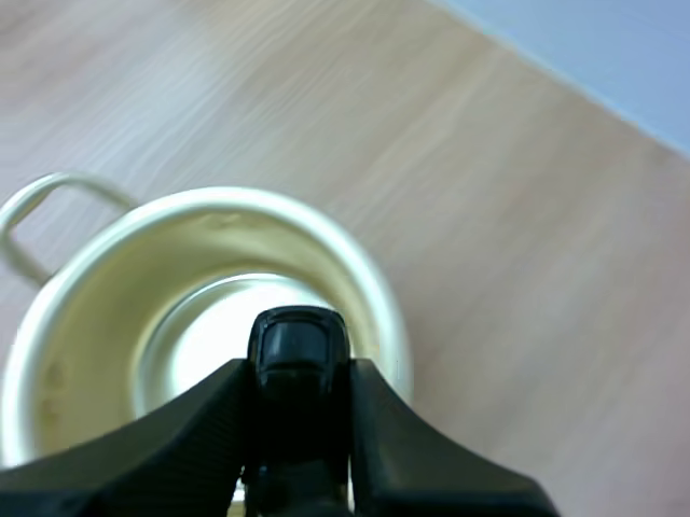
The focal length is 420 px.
Figure out whether the spot at pixel x=508, y=422 or the spot at pixel x=640, y=45 is nearer the camera. spot at pixel x=508, y=422
Tell me the distance from the viewpoint to the spot at pixel x=314, y=130. Report lengths in inches. Roughly is fine. 11
What's nearer the camera in this picture, the spot at pixel x=276, y=59 or the spot at pixel x=218, y=287? spot at pixel x=218, y=287
Estimate the camera's range to the spot at pixel x=388, y=256. Report lengths in inches. Roughly is fine. 10
